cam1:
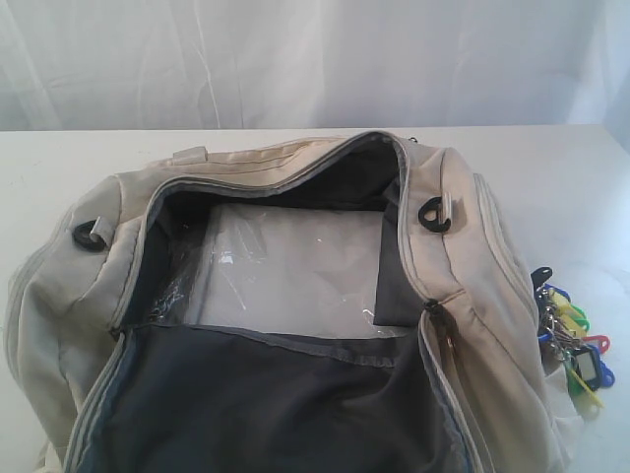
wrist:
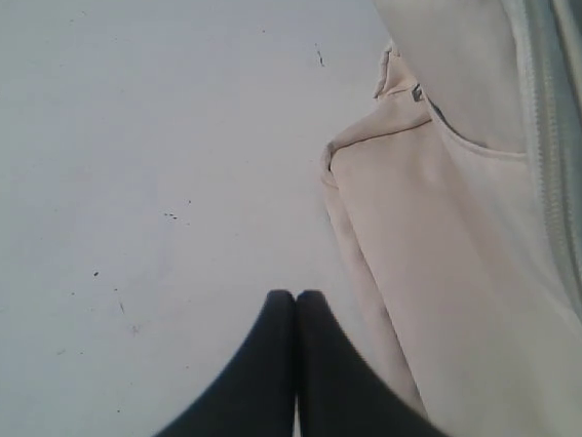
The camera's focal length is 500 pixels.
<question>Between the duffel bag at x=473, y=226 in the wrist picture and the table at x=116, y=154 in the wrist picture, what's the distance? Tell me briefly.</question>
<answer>About 245 millimeters, straight-line.</answer>
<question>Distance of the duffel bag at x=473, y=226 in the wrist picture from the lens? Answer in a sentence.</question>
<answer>I'd estimate 274 millimeters.</answer>
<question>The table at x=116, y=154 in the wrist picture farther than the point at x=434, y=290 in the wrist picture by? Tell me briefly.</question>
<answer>About 101 millimeters.</answer>
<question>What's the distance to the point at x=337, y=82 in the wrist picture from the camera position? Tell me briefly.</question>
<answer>Somewhere near 430 millimeters.</answer>
